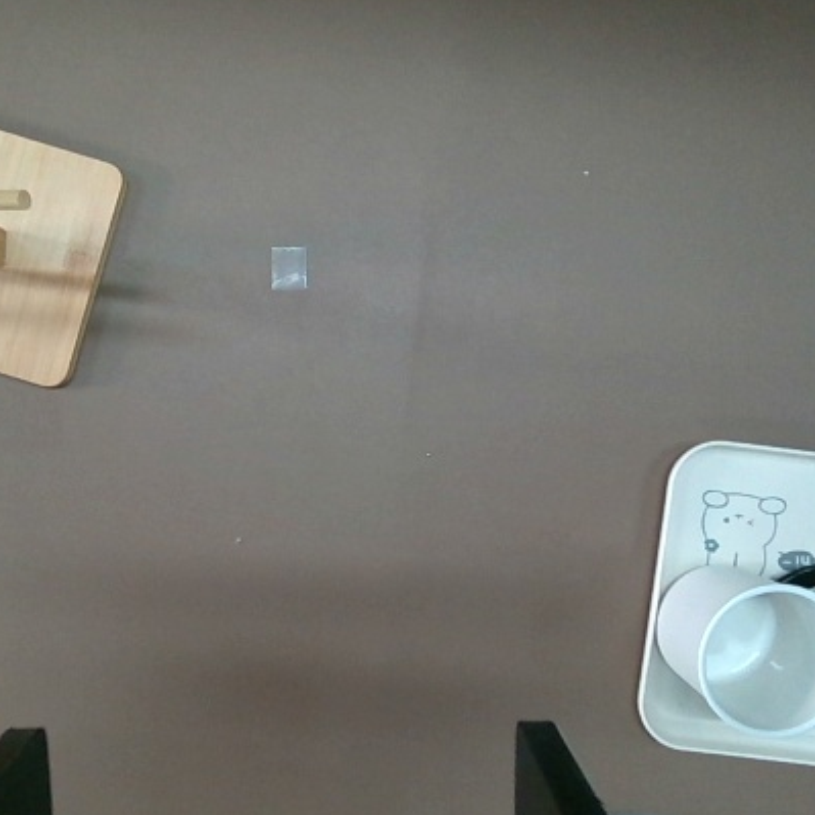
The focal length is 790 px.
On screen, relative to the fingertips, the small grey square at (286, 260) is higher.
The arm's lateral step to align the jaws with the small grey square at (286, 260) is 2.5 centimeters to the left.
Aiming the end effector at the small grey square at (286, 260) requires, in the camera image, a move up.
